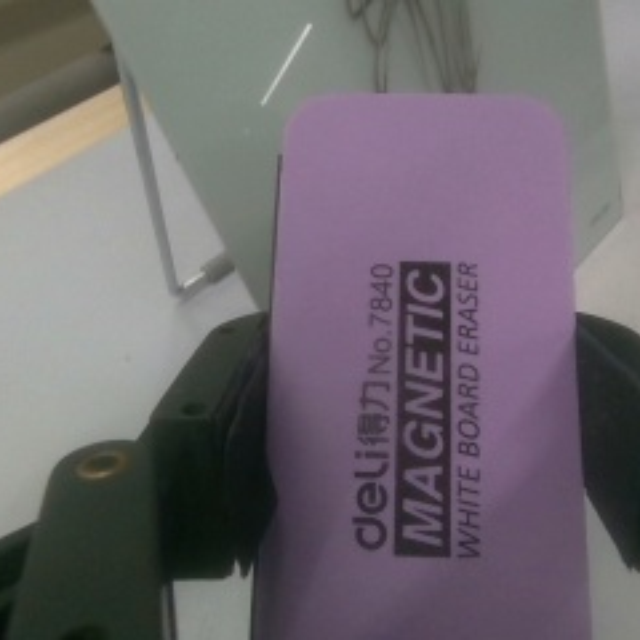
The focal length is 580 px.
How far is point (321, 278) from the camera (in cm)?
8.2
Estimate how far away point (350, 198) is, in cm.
8.3
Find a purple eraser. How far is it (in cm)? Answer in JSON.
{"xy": [425, 548], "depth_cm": 7.8}
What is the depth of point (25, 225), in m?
0.349
